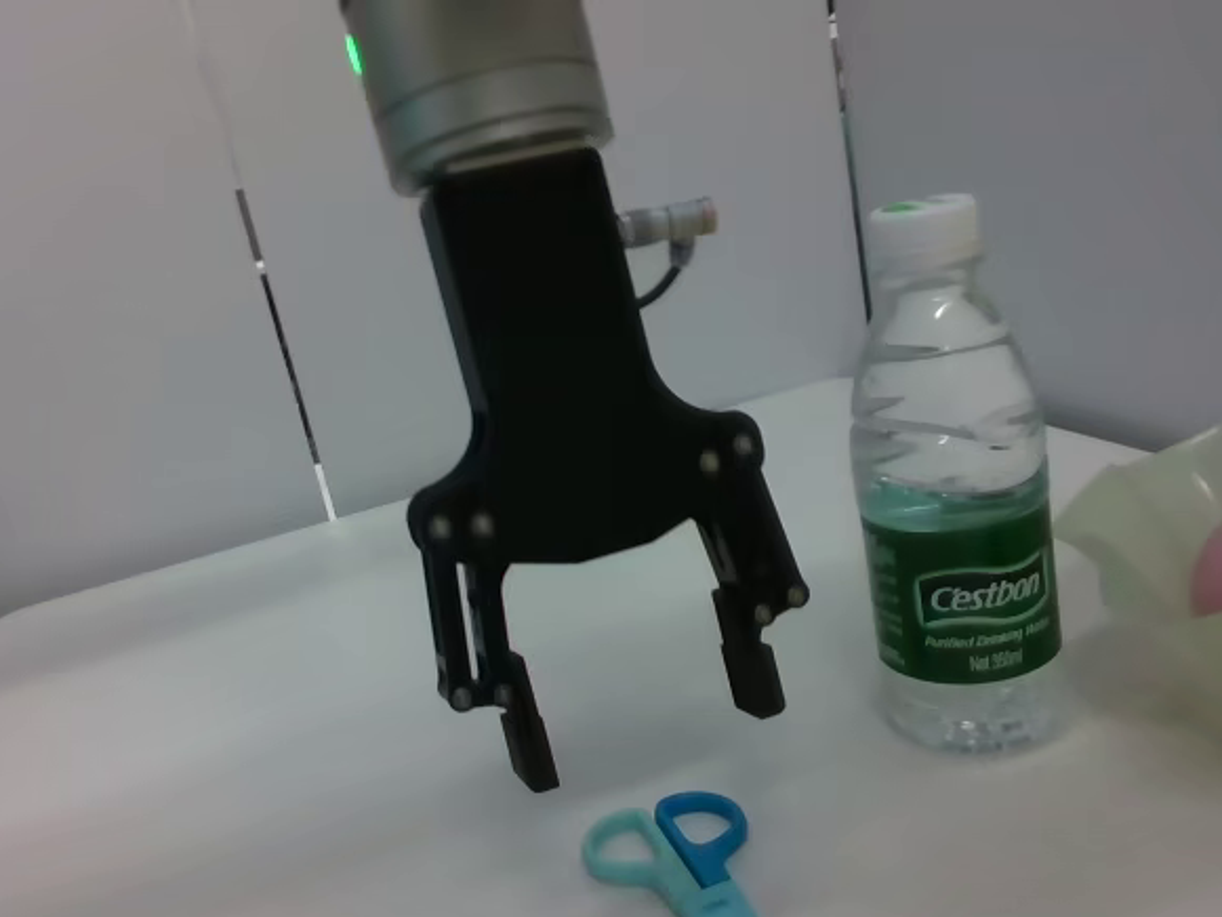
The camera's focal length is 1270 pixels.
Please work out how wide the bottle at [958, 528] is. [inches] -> 2.3 in
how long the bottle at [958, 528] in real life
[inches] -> 6.9 in
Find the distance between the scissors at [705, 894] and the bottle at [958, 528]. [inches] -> 5.3 in
